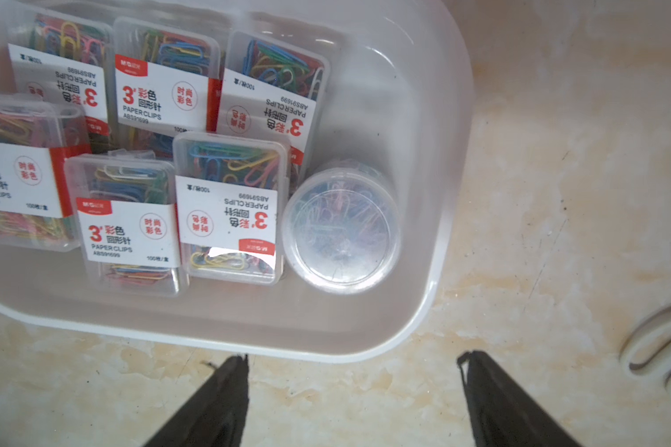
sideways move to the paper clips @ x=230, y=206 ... Left 61 mm
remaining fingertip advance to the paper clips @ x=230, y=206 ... 67 mm
